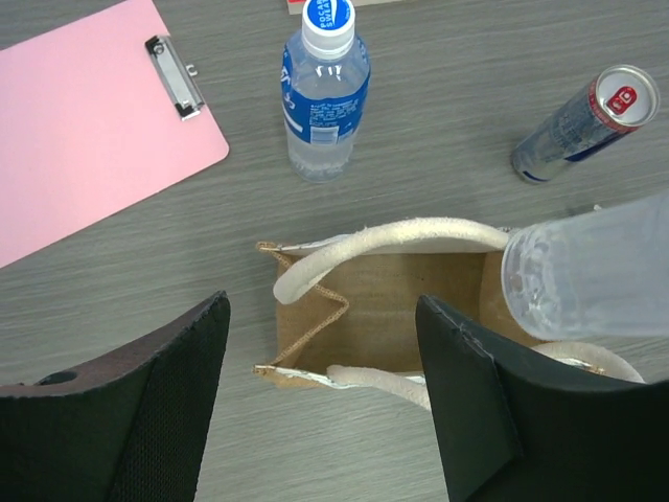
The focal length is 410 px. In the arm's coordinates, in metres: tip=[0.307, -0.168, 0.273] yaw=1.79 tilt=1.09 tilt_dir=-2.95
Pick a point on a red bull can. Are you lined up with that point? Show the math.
Red bull can: pixel (619, 101)
Spot straight below the gripper: (315, 328)
Offset right in the picture ≈ 0.228 m
Offset up in the picture ≈ 0.164 m
Picture right, in the arm's axes = (cos(yaw), sin(yaw)) = (cos(1.79), sin(1.79)) = (-0.217, 0.976)
Picture up, in the arm's axes = (-sin(yaw), cos(yaw)) = (-0.976, -0.217)
Move = offset right × picture right + offset up × picture up = 0.228 × (-0.217, 0.976) + 0.164 × (-0.976, -0.217) = (-0.210, 0.187) m
Target = tip + move = (0.307, -0.168) + (-0.210, 0.187) = (0.097, 0.019) m
Distance to move = √((-0.210)² + 0.187²) = 0.281 m
Lined up (within 0.02 m)? 0.281 ≥ 0.02, so no
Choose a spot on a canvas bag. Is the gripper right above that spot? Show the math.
Canvas bag: pixel (377, 260)
Spot straight below the gripper: (315, 328)
Offset right in the picture ≈ 0.061 m
Offset up in the picture ≈ 0.065 m
Picture right, in the arm's axes = (cos(yaw), sin(yaw)) = (cos(1.79), sin(1.79)) = (-0.217, 0.976)
Picture up, in the arm's axes = (-sin(yaw), cos(yaw)) = (-0.976, -0.217)
Move = offset right × picture right + offset up × picture up = 0.061 × (-0.217, 0.976) + 0.065 × (-0.976, -0.217) = (-0.077, 0.045) m
Target = tip + move = (0.307, -0.168) + (-0.077, 0.045) = (0.230, -0.123) m
Distance to move = √((-0.077)² + 0.045²) = 0.089 m
Lined up (within 0.02 m)? 0.089 ≥ 0.02, so no
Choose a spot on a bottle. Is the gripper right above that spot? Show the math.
Bottle: pixel (326, 68)
Spot straight below the gripper: (315, 328)
Offset right in the picture ≈ 0.003 m
Offset up in the picture ≈ 0.151 m
Picture right, in the arm's axes = (cos(yaw), sin(yaw)) = (cos(1.79), sin(1.79)) = (-0.217, 0.976)
Picture up, in the arm's axes = (-sin(yaw), cos(yaw)) = (-0.976, -0.217)
Move = offset right × picture right + offset up × picture up = 0.003 × (-0.217, 0.976) + 0.151 × (-0.976, -0.217) = (-0.148, -0.030) m
Target = tip + move = (0.307, -0.168) + (-0.148, -0.030) = (0.159, -0.198) m
Distance to move = √((-0.148)² + (-0.030)²) = 0.151 m
Lined up (within 0.02 m)? 0.151 ≥ 0.02, so no
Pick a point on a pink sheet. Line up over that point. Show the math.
Pink sheet: pixel (96, 138)
Spot straight below the gripper: (315, 328)
Offset right in the picture ≈ -0.226 m
Offset up in the picture ≈ 0.191 m
Picture right, in the arm's axes = (cos(yaw), sin(yaw)) = (cos(1.79), sin(1.79)) = (-0.217, 0.976)
Picture up, in the arm's axes = (-sin(yaw), cos(yaw)) = (-0.976, -0.217)
Move = offset right × picture right + offset up × picture up = -0.226 × (-0.217, 0.976) + 0.191 × (-0.976, -0.217) = (-0.137, -0.262) m
Target = tip + move = (0.307, -0.168) + (-0.137, -0.262) = (0.170, -0.430) m
Distance to move = √((-0.137)² + (-0.262)²) = 0.296 m
Lined up before moving (within 0.02 m)? 0.296 ≥ 0.02, so no
